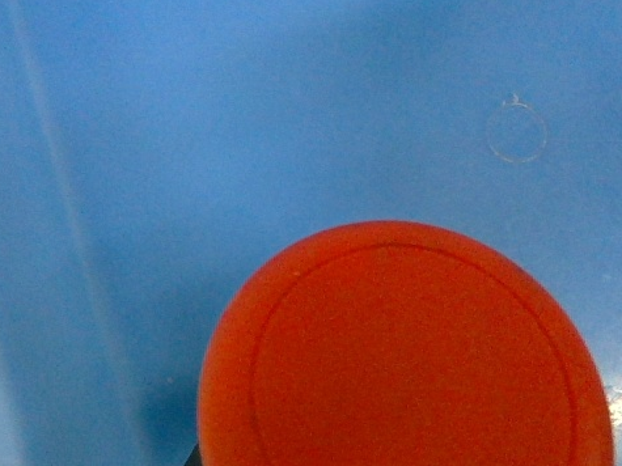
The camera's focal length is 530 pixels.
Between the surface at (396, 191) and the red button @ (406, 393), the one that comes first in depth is the red button @ (406, 393).
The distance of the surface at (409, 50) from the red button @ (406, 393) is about 104 millimetres.
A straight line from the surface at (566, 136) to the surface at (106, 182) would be 115 millimetres long.
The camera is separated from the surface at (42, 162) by 124 millimetres.
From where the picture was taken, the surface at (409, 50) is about 138 millimetres away.
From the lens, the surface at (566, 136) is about 136 millimetres away.
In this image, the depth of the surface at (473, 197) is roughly 129 millimetres.
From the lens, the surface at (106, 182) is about 128 millimetres away.
